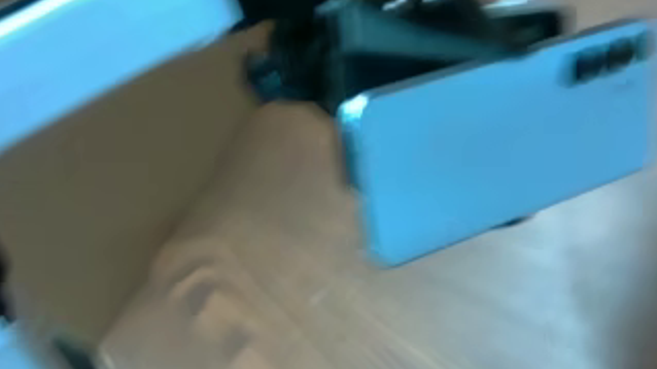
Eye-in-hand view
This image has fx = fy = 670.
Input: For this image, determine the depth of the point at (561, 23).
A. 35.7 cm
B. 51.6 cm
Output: A.
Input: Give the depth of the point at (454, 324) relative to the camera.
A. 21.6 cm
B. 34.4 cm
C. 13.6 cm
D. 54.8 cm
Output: D.
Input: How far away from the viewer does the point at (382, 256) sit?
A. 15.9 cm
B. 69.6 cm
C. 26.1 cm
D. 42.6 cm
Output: C.
